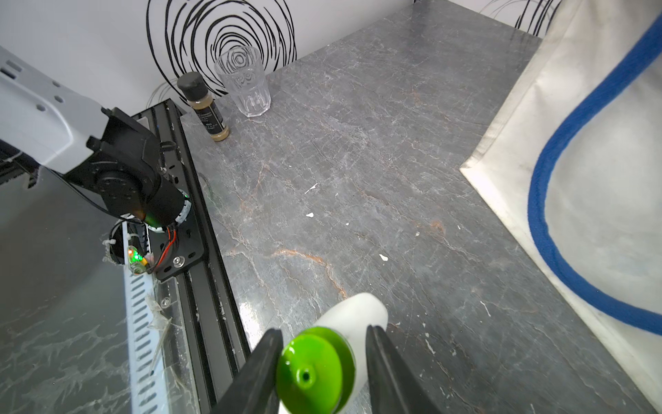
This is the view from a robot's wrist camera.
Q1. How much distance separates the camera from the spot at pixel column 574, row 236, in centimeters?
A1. 21.5 centimeters or so.

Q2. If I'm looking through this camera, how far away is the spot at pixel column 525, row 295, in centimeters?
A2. Around 25.2 centimeters.

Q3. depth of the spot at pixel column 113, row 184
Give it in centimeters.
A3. I'd say 25.2 centimeters.

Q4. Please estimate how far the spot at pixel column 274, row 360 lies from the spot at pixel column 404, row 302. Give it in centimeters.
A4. approx 22.5 centimeters

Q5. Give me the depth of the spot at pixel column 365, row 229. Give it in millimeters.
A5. I'd say 317 millimeters.

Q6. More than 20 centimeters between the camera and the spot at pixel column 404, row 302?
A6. Yes.

